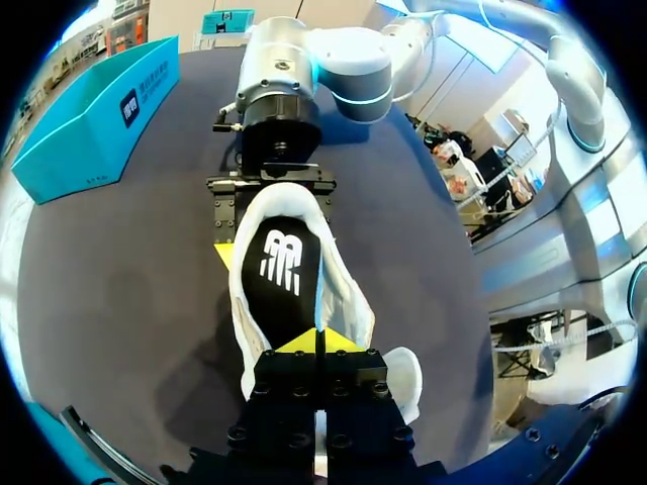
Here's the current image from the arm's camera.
Depth-wise, how much farther is the surface at 236,79 than the black insole seen at 282,264, in millimeters? Roughly is fine.
229
How far away does the surface at 153,228 sit from the point where this was shot, in millimeters? Roughly is fine.
206
In three-dimensional space, how far apart are the surface at 236,180 and the black insole seen at 282,264, in millimeters? Roughly is fine.
106
